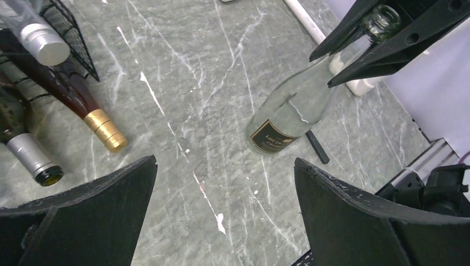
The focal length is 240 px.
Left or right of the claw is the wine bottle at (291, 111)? The wine bottle at (291, 111) is positioned to the gripper's right.
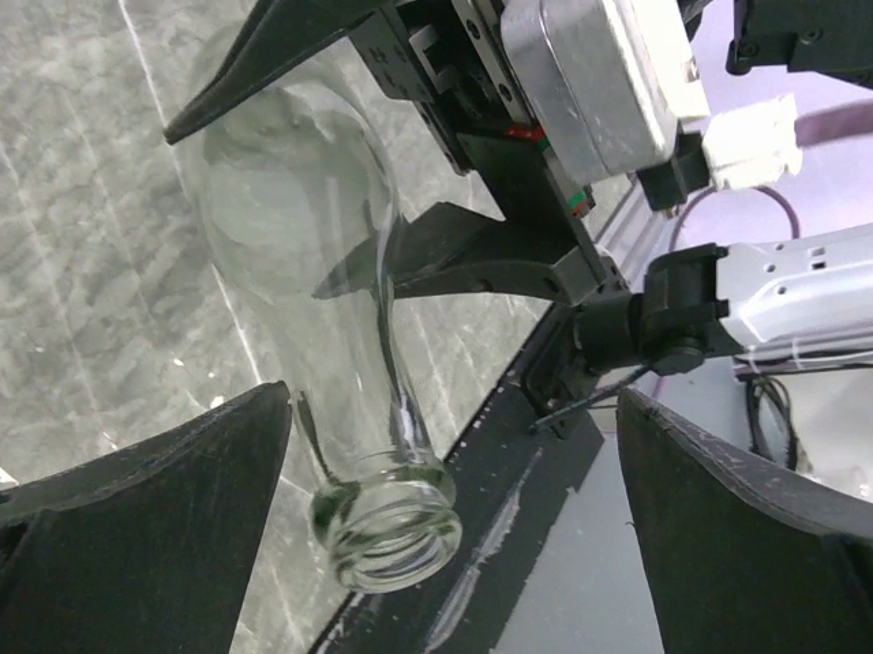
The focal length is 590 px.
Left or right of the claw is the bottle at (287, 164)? The bottle at (287, 164) is positioned to the gripper's left.
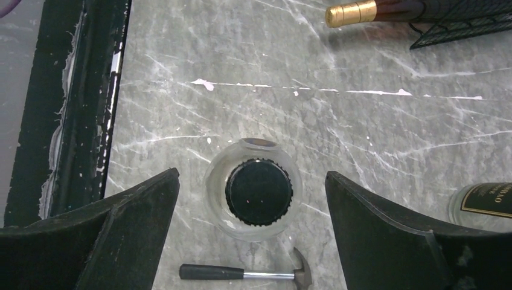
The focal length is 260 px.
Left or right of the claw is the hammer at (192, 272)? The hammer at (192, 272) is positioned to the gripper's left.
